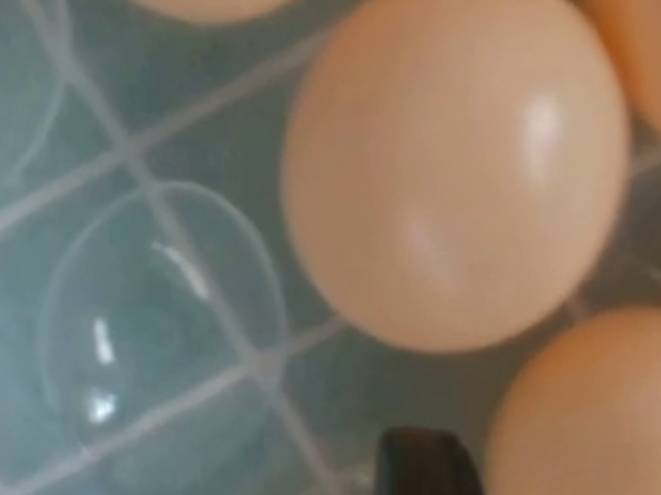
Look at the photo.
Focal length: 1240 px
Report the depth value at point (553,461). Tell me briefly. 6.5 in from the camera.
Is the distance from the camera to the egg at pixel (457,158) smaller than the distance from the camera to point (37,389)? yes
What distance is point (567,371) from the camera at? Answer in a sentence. It's about 6.5 in away.
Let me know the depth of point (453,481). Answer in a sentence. The depth is 4.0 in.
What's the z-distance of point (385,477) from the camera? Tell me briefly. Looks like 4.1 in.
